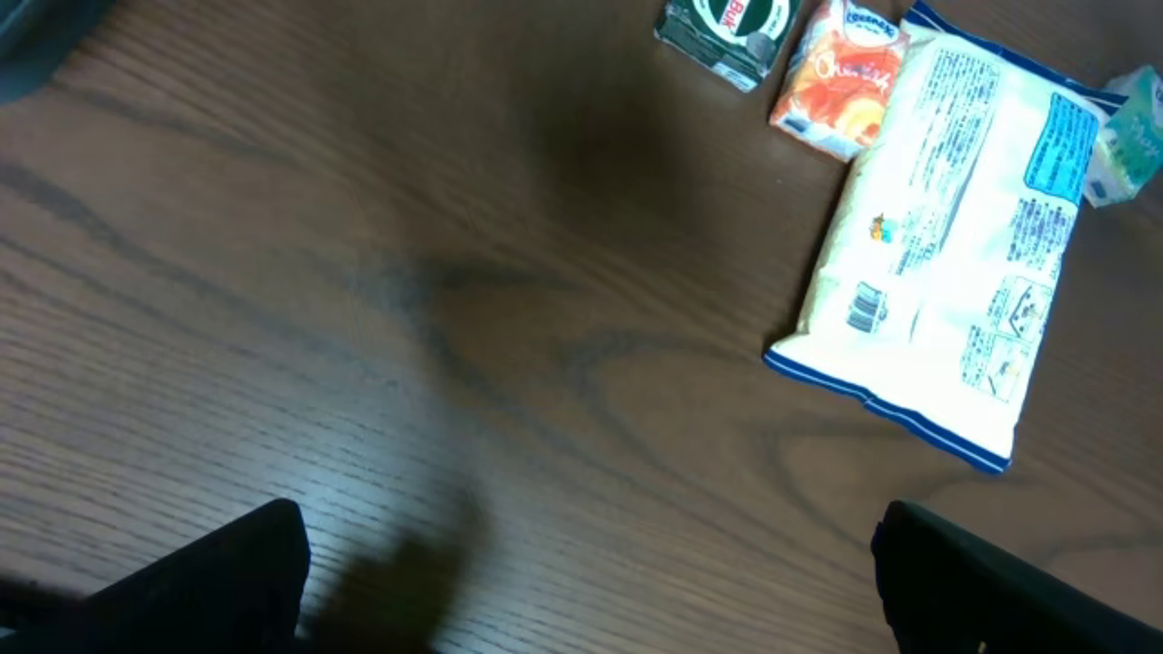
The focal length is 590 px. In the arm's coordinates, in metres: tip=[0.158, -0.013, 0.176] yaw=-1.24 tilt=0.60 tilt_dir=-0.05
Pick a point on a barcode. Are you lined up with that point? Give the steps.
Barcode: at (869, 304)
Where the gripper would land if lowered vertically: (482, 436)
Offset right in the image ≈ 0.187 m
Offset up in the image ≈ 0.066 m
Image right, in the arm's axes = (cos(yaw), sin(yaw)) = (cos(-1.24), sin(-1.24)) = (0.325, -0.946)
Image up, in the arm's axes = (-sin(yaw), cos(yaw)) = (0.946, 0.325)
Move = offset right * image right + offset up * image up = 0.187 * (0.325, -0.946) + 0.066 * (0.946, 0.325) = (0.123, -0.155) m
Goal = tip + move = (0.158, -0.013) + (0.123, -0.155) = (0.281, -0.168) m
Distance to move = sqrt(0.123^2 + (-0.155)^2) = 0.198 m
Lined up (within 0.02 m)? 0.198 >= 0.02, so no
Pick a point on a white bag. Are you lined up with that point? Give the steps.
White bag: at (954, 237)
Where the gripper would land if lowered vertically: (482, 436)
Offset right in the image ≈ 0.231 m
Offset up in the image ≈ 0.102 m
Image right, in the arm's axes = (cos(yaw), sin(yaw)) = (cos(-1.24), sin(-1.24)) = (0.325, -0.946)
Image up, in the arm's axes = (-sin(yaw), cos(yaw)) = (0.946, 0.325)
Move = offset right * image right + offset up * image up = 0.231 * (0.325, -0.946) + 0.102 * (0.946, 0.325) = (0.172, -0.185) m
Goal = tip + move = (0.158, -0.013) + (0.172, -0.185) = (0.330, -0.198) m
Distance to move = sqrt(0.172^2 + (-0.185)^2) = 0.253 m
Lined up (within 0.02 m)? 0.253 >= 0.02, so no
